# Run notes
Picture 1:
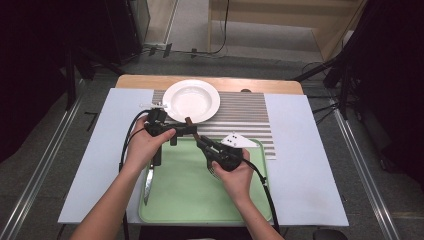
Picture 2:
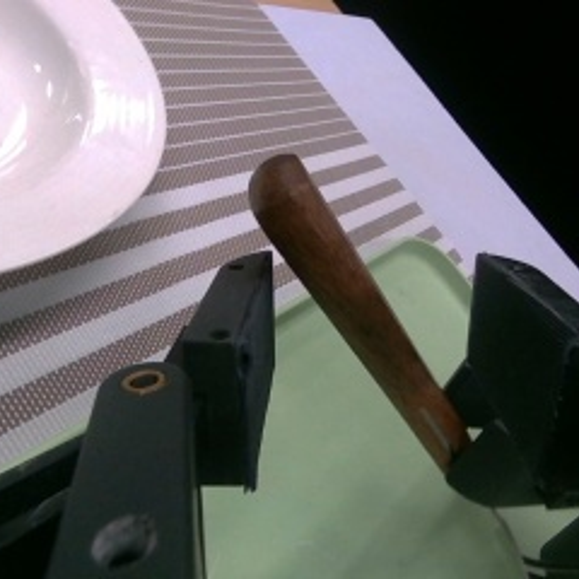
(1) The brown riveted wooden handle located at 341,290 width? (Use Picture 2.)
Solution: About 1.1 cm.
